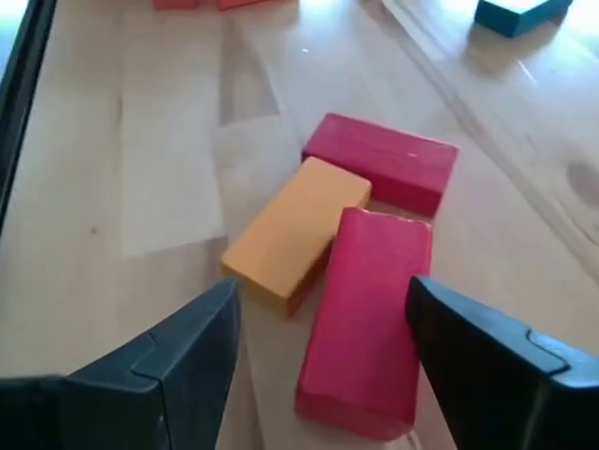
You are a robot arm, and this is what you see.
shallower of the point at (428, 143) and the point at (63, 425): The point at (63, 425).
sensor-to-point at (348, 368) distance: 103 mm.
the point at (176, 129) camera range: 206 mm.
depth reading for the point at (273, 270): 137 mm.
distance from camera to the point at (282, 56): 241 mm.
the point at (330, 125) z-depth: 179 mm.
